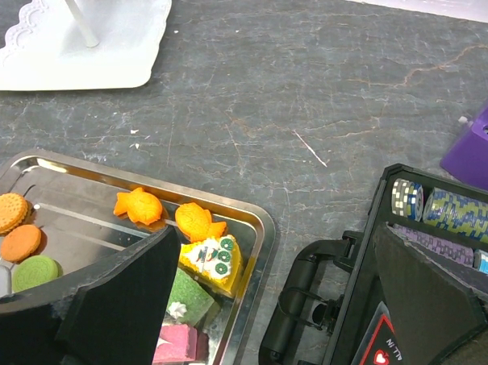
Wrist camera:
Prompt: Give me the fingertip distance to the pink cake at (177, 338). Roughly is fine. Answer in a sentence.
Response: The pink cake at (177, 338) lies roughly 8 inches from the fingertips.

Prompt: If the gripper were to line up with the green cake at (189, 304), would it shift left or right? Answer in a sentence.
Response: To bring the tool in line with the green cake at (189, 304), nudge it left.

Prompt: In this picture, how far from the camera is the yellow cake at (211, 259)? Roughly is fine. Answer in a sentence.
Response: The camera's distance to the yellow cake at (211, 259) comes out to 13 inches.

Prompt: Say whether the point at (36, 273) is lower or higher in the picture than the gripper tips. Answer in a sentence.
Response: The point at (36, 273) is lower in the picture.

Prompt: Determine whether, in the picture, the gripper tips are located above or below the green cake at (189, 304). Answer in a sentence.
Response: In the picture, the gripper tips are above the green cake at (189, 304).

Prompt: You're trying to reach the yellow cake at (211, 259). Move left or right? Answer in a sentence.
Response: With respect to the fingers, the yellow cake at (211, 259) is located on the left.

